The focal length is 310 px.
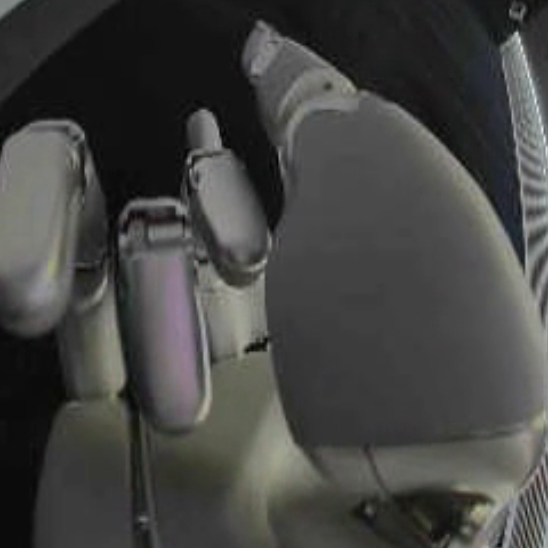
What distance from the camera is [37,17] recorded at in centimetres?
16.0

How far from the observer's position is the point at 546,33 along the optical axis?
1.423 m

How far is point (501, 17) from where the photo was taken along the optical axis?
1.707 meters

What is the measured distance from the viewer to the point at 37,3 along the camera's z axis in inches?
5.96

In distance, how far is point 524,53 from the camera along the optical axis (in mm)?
1592

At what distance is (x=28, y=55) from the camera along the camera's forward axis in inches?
6.99
